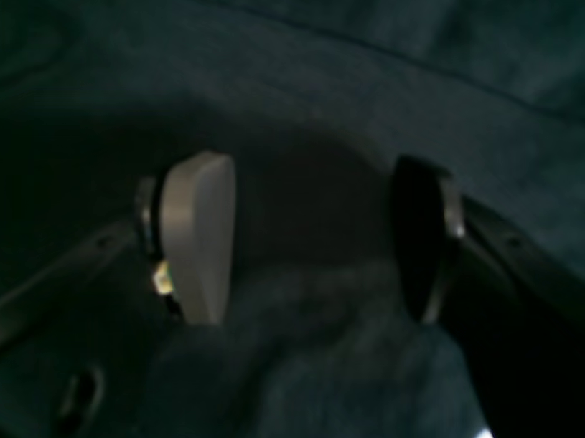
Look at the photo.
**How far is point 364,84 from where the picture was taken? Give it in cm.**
13.1 cm

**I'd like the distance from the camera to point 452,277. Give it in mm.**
82 mm

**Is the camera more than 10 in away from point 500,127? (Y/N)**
N

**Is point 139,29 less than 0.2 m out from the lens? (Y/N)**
Y

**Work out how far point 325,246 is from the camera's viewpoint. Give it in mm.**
132 mm

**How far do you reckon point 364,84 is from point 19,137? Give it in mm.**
111 mm

